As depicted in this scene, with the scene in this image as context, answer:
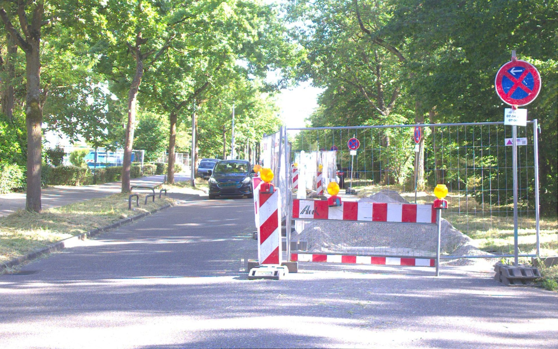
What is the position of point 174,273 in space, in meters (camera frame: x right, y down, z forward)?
(-1.45, 1.43, 14.08)

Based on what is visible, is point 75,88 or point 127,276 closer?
point 127,276

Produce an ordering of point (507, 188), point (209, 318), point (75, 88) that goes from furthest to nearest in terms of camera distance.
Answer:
1. point (75, 88)
2. point (507, 188)
3. point (209, 318)

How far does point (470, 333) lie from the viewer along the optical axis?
9112mm

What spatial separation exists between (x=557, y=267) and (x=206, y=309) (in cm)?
529

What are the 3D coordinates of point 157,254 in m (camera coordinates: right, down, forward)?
(-2.05, 1.41, 17.01)

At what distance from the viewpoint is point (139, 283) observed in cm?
1296

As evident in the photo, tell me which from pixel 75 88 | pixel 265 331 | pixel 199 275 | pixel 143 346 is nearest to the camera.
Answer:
pixel 143 346

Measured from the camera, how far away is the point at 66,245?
1816 cm

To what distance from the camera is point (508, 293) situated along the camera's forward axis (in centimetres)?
1203

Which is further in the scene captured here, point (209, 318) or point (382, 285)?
point (382, 285)

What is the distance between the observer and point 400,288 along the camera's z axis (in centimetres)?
1228

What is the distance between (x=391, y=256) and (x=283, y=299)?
229 inches

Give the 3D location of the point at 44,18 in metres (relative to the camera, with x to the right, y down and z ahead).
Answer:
(-5.45, -3.55, 23.30)

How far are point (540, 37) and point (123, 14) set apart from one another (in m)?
10.5

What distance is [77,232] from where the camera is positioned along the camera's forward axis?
2006cm

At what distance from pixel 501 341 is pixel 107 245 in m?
11.6

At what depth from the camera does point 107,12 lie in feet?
87.1

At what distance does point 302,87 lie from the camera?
54388 mm

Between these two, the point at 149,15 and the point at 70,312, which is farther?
the point at 149,15

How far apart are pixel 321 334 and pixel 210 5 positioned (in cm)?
2700

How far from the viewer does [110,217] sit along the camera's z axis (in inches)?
956

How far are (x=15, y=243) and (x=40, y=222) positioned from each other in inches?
182
